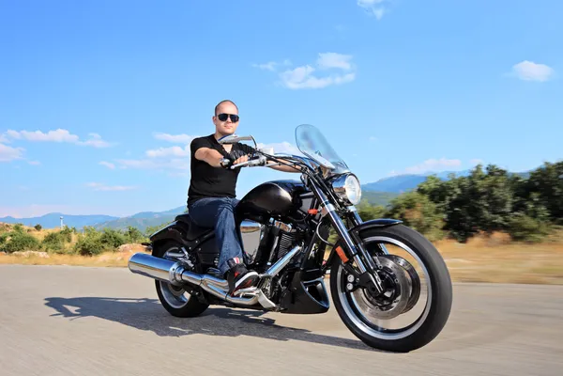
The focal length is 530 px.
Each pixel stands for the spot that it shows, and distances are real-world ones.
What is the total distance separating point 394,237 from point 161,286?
9.96ft

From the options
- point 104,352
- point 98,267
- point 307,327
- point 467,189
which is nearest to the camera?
point 104,352

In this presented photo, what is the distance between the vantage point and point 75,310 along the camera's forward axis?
19.4ft

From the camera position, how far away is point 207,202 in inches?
193

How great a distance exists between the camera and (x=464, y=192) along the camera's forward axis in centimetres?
1391

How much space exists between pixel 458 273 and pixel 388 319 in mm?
4017

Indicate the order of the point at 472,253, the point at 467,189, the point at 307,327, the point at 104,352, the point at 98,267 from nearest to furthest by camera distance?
1. the point at 104,352
2. the point at 307,327
3. the point at 472,253
4. the point at 98,267
5. the point at 467,189

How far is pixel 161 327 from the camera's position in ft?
15.9

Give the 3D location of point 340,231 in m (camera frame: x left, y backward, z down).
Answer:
(-0.44, -3.90, 0.32)

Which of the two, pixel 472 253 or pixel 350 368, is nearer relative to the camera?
pixel 350 368

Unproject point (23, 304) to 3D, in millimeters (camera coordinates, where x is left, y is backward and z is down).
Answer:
(3159, -6445, 1421)

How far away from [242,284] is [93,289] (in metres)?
4.21

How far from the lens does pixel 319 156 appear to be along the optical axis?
4.28 meters

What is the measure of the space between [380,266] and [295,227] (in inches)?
33.9

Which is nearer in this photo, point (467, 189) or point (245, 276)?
point (245, 276)

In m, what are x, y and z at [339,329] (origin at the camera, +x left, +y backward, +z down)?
(-0.49, -4.43, 1.19)

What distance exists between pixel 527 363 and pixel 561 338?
74 cm

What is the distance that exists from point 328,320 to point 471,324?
125 centimetres

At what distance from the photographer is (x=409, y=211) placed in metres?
13.0

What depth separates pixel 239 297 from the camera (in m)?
4.29

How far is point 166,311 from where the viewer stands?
5.73 meters

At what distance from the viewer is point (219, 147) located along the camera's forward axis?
5.12 m
